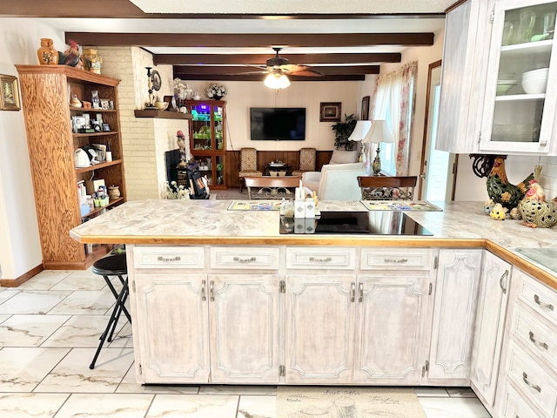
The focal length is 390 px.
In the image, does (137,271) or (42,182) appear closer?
(137,271)

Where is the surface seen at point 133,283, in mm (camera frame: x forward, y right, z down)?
(2021, -757, 389)

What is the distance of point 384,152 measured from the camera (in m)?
6.67

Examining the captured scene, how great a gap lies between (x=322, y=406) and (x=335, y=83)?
7.80 meters

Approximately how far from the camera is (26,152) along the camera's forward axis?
3.71m

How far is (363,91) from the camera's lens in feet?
27.1

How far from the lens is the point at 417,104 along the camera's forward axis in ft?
16.0

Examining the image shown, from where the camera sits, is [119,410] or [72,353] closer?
[119,410]

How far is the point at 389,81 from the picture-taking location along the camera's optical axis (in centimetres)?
615

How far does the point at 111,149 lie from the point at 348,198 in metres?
3.13

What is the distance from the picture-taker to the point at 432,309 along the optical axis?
2016 millimetres

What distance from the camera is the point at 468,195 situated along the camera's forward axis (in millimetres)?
3520

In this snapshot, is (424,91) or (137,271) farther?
(424,91)

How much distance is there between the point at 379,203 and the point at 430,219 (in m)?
0.52

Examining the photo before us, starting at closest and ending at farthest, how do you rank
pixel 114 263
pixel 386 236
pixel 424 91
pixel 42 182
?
pixel 386 236
pixel 114 263
pixel 42 182
pixel 424 91

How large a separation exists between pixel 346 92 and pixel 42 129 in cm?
664

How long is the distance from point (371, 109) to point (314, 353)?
6060mm

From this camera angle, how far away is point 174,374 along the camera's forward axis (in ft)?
6.97

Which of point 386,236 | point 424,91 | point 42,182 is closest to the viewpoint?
point 386,236

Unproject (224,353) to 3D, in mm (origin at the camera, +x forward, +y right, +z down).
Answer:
(2088, -289, 777)

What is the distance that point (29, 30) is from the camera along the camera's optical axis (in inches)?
145

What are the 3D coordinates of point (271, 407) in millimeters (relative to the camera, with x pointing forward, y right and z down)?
(2061, -39, 1054)

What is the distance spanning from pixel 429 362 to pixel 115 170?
4.36 metres
